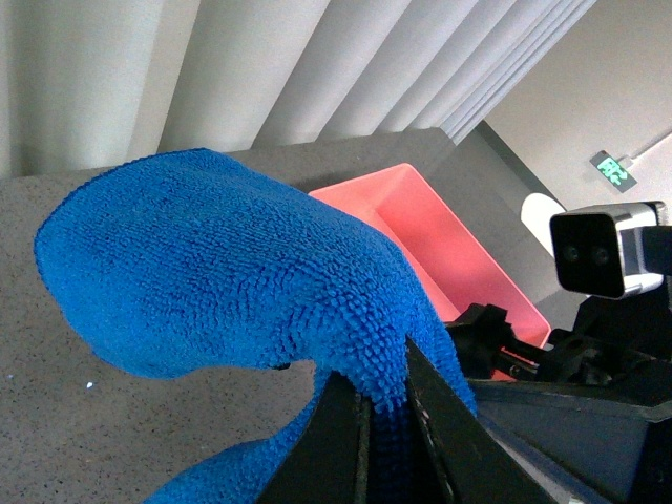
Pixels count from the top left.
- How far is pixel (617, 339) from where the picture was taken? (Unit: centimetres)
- Around 19.7 cm.
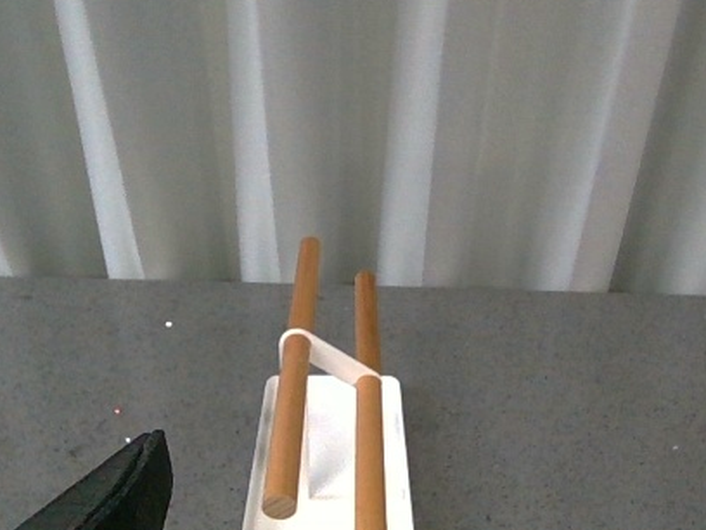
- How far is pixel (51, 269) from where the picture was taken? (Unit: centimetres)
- Around 76.7 cm.
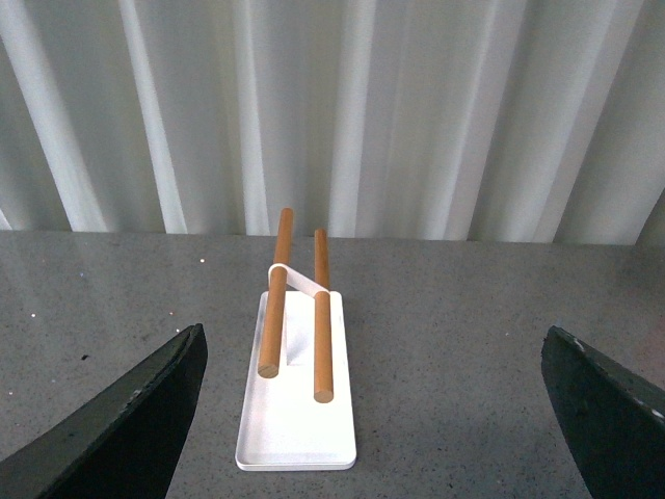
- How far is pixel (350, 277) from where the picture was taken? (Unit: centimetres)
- Around 62.5 cm.
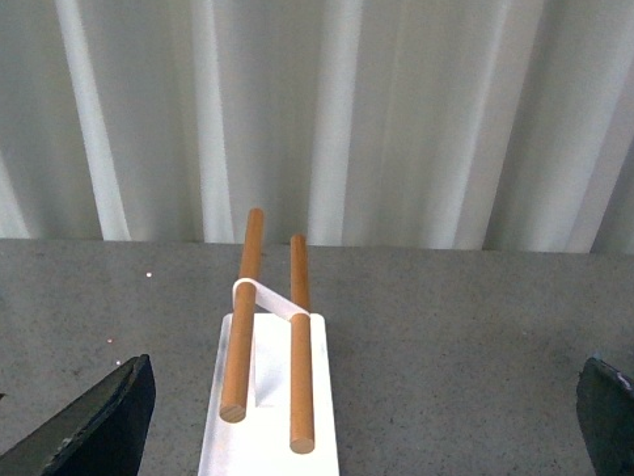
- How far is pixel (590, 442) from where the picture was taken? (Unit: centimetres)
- Around 9.4 cm.
